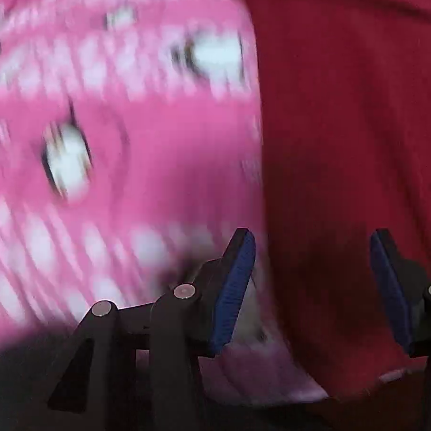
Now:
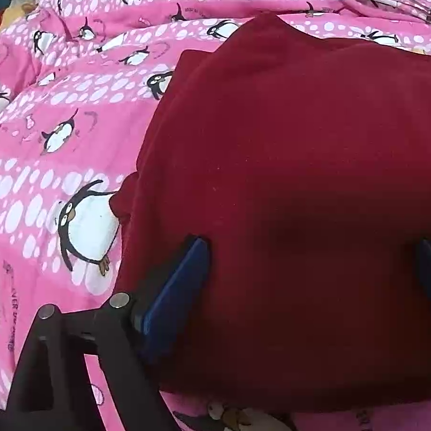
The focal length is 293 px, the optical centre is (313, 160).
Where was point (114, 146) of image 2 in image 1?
[202, 22]
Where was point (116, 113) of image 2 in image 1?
[183, 5]
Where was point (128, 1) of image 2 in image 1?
out of view
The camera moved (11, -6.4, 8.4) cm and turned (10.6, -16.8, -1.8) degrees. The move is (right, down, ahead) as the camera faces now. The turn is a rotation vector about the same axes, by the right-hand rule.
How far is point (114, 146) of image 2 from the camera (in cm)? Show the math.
Match in image 1: (202, 22)
Lens distortion: too large to triangulate
Depth ≈ 15.9 cm
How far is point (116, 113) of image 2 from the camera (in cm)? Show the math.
Match in image 1: (183, 5)
Lens distortion: too large to triangulate
Depth ≈ 18.7 cm
